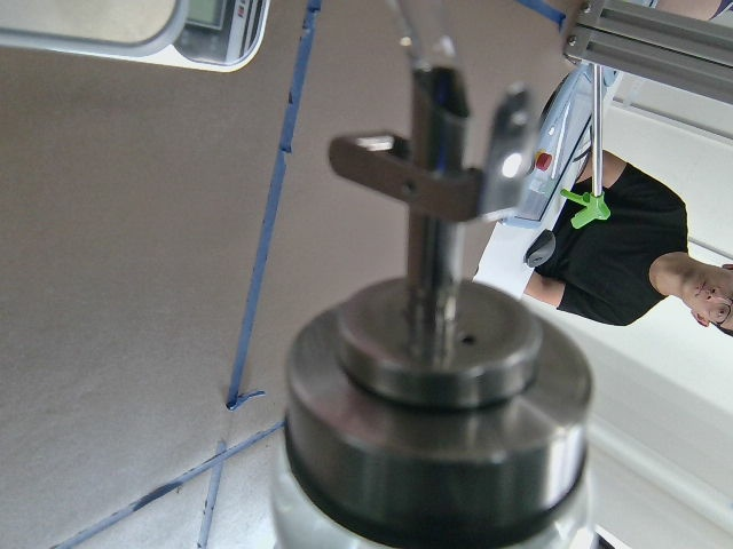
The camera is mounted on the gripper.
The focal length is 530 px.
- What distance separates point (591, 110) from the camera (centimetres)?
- 101.7cm
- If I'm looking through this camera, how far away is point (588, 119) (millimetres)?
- 1035mm
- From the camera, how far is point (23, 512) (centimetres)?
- 30.1cm
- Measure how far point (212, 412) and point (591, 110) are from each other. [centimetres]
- 92.4cm
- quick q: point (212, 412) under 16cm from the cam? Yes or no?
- No
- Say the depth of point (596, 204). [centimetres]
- 114.3cm
